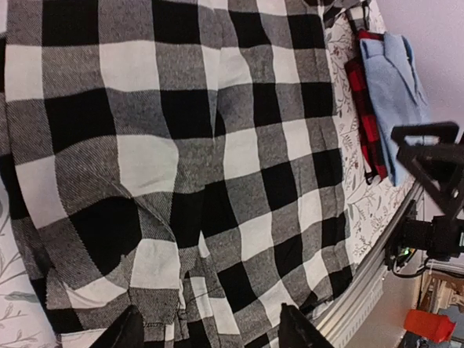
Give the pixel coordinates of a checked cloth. (x=159, y=155)
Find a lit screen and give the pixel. Lit screen not found.
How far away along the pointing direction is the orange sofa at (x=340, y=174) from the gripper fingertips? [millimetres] Not in view.
